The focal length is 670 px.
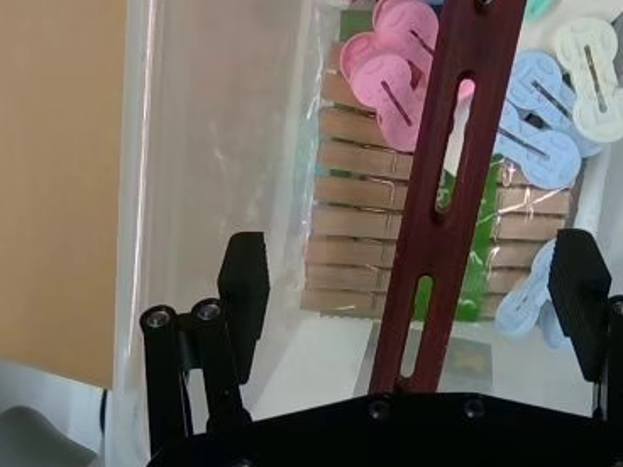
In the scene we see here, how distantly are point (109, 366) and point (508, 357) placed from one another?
277 mm

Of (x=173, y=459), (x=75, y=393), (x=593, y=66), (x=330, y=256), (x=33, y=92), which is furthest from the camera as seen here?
(x=75, y=393)

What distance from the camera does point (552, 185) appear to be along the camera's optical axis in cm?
27.5

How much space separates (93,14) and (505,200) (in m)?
0.263

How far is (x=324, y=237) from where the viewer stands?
311 mm

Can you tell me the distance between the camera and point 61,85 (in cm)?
41.3

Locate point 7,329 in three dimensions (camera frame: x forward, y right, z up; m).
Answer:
(0.487, -0.212, -0.066)

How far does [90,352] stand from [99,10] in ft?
0.756

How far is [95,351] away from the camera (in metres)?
0.475

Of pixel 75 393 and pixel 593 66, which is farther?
pixel 75 393

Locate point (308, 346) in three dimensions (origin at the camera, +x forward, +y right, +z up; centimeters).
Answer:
(33.9, -0.1, -5.6)

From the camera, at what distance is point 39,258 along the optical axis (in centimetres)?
46.1

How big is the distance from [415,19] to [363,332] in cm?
15.5

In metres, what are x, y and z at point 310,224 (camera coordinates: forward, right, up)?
(0.312, 0.000, 0.005)

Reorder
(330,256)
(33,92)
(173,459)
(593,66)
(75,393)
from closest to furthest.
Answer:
(173,459)
(593,66)
(330,256)
(33,92)
(75,393)

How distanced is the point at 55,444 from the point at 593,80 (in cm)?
47.4

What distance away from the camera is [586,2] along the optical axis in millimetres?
260

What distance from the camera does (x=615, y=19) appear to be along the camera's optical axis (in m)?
0.261

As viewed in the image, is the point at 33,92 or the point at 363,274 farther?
the point at 33,92

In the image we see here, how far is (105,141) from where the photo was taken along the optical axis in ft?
1.376

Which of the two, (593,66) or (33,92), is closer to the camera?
(593,66)

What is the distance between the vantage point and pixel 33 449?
0.521m

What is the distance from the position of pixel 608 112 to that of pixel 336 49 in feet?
0.393
